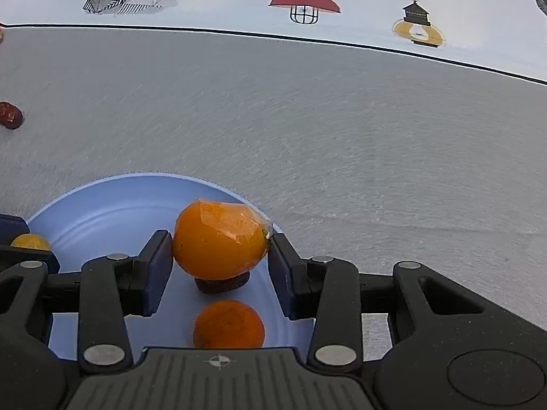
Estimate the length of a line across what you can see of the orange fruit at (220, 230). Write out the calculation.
Real span ≈ 2.9 cm
Edges: (216, 280), (223, 203)
Span in pixels = √((223 - 216)² + (280 - 203)²) = 77 px
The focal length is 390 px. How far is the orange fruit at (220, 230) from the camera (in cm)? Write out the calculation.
Distance = focal length × real span / span in pixels = 390 × 2.9 / 77 = 14.7 cm
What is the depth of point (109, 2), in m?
0.462
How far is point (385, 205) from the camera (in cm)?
26.6
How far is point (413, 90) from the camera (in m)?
0.343
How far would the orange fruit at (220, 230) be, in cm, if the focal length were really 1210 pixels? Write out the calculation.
Distance = focal length × real span / span in pixels = 1210 × 2.9 / 77 = 45.6 cm
